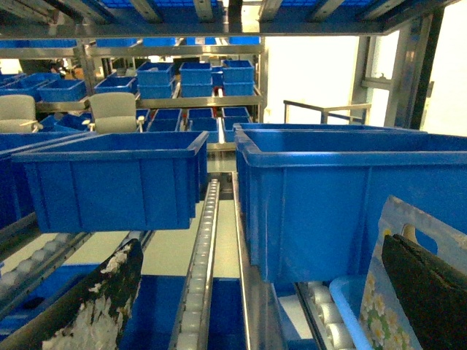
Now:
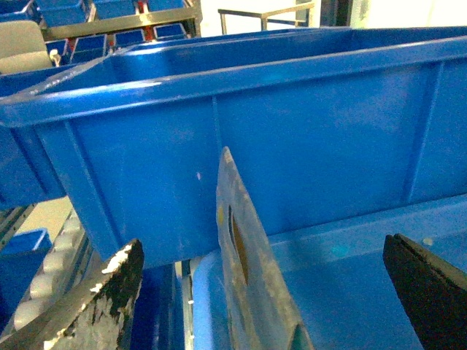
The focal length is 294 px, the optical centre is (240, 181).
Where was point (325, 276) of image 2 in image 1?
hidden
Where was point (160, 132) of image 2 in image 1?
[331, 184]
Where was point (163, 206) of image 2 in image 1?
[316, 234]
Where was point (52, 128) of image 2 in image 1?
[273, 172]
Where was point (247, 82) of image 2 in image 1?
[392, 161]
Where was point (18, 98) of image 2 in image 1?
[258, 152]
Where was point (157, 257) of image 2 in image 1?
[299, 274]
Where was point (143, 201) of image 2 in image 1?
[305, 228]
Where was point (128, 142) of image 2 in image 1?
[311, 187]
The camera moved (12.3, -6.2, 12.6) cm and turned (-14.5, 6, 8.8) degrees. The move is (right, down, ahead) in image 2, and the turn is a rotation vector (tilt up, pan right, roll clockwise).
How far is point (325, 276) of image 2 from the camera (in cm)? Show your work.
In image 1: hidden, so can't triangulate
Estimated depth ≈ 27.9 cm
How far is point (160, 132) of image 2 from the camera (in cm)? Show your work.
In image 1: (331, 184)
Lens distortion: small
Corrected for the turn = (331, 184) rotated by (14.5, -6, -8.8) degrees = (294, 97)
Disparity in x = 294 - 160 = 134 px
Pixels from centre = 294 - 240 = 54 px
Depth = (focal length × move right - pixels from centre × move ahead) / disparity = (294 × 12.3 - 54 × 12.6) / 134 = (3616.2 - 680.4) / 134 = 2935.8 / 134 = 21.9 cm
